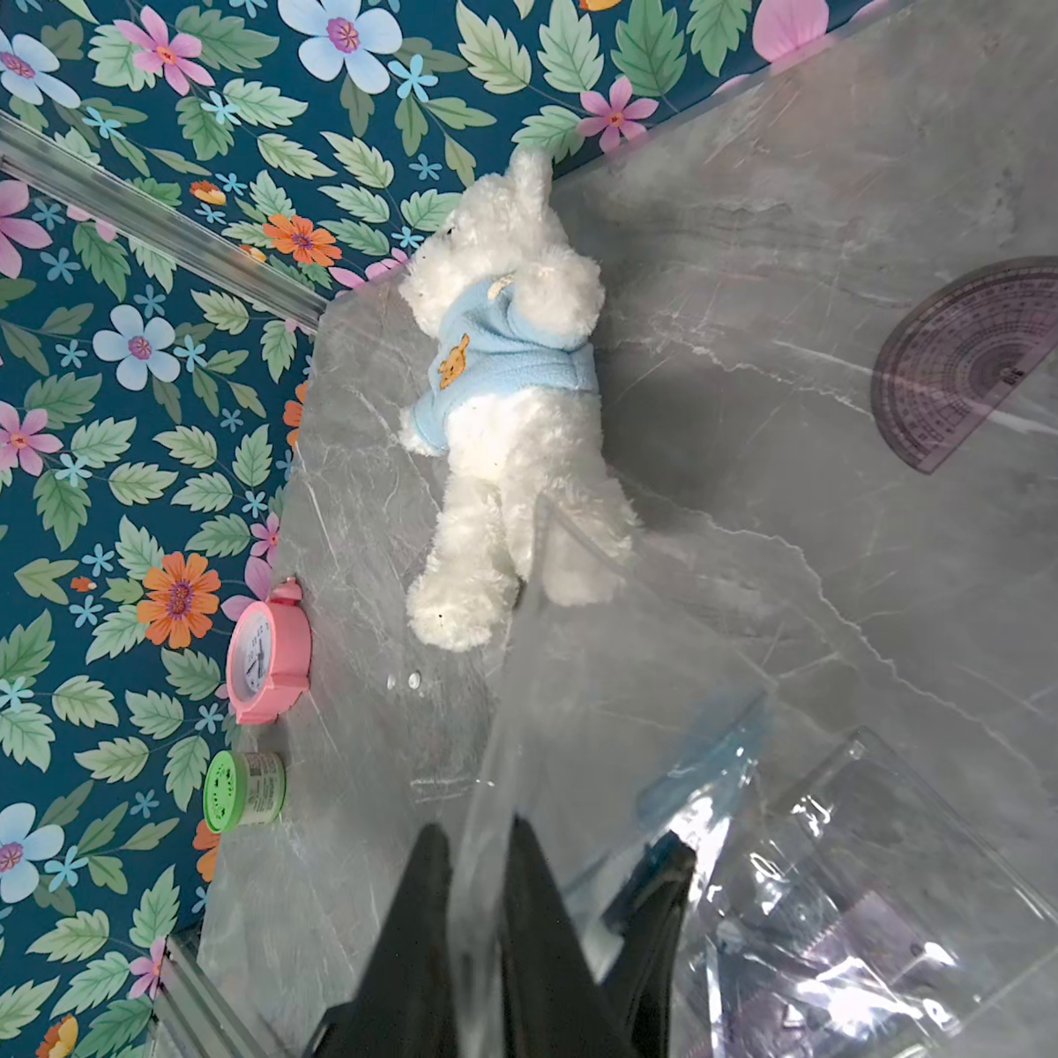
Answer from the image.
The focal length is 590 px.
(1) To slide the purple protractor to the horizontal centre of the photo, which way should it move, right or left?
Solution: left
(2) If the camera pans left, does the purple protractor leave the frame later or earlier than whatever is at the centre right now?
Solution: earlier
